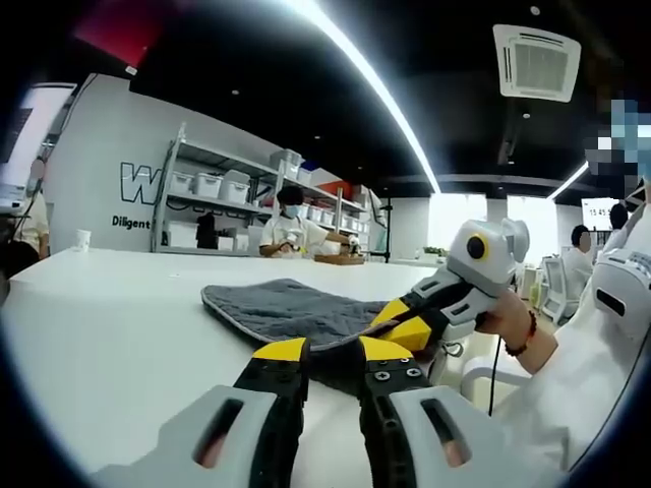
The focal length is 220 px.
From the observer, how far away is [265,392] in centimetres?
6.1

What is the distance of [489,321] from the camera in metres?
0.175

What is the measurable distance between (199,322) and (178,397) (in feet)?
0.555

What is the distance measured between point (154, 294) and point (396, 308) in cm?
44.0

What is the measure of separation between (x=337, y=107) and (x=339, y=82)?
19.04 inches

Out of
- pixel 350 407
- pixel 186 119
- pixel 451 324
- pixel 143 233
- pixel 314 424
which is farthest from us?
pixel 186 119

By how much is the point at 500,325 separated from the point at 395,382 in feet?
0.638

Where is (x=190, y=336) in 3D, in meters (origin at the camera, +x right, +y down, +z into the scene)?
(-0.175, 0.116, 0.214)

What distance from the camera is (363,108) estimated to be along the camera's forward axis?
2511 millimetres

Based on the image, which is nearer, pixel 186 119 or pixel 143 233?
pixel 143 233

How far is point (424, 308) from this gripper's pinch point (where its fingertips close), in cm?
12.4

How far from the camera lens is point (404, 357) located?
8.0 centimetres

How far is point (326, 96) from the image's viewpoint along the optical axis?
89.82 inches

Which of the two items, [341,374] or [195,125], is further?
[195,125]

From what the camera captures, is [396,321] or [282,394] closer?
[282,394]

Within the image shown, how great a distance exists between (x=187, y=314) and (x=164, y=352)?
129 mm

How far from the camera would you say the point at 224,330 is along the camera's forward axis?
0.825ft

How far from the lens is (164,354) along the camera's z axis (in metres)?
0.154

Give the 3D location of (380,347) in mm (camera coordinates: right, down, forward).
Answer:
(24, 48, 90)

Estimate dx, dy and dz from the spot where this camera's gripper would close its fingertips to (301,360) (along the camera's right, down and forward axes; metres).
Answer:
(-0.010, 0.001, -0.038)

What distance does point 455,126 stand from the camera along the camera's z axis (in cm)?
260.1

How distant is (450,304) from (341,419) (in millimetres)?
157

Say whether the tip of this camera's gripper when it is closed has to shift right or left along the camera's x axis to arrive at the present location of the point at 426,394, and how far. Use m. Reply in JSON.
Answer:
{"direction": "right", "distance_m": 0.034}

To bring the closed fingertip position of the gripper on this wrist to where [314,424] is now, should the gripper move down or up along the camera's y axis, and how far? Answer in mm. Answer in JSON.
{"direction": "down", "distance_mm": 79}

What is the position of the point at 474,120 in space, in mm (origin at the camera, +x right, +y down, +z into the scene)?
(2229, -1894, 2319)

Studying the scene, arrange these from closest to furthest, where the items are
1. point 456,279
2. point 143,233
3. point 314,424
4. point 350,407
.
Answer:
point 314,424, point 350,407, point 456,279, point 143,233

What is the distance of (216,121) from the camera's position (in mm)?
2466
